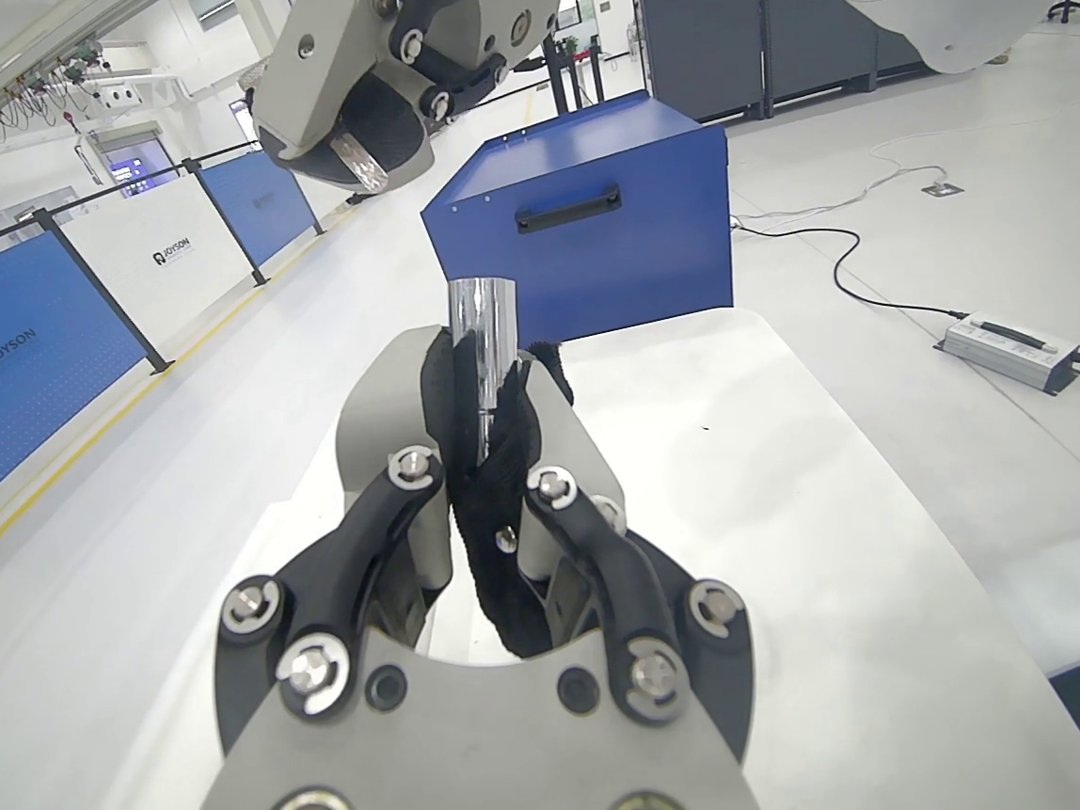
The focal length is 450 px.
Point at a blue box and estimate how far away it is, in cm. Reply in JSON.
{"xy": [588, 235], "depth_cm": 61.7}
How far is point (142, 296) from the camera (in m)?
3.113
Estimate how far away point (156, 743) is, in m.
0.301
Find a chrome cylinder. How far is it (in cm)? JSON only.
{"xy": [480, 326], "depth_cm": 12.4}
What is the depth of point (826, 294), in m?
1.517
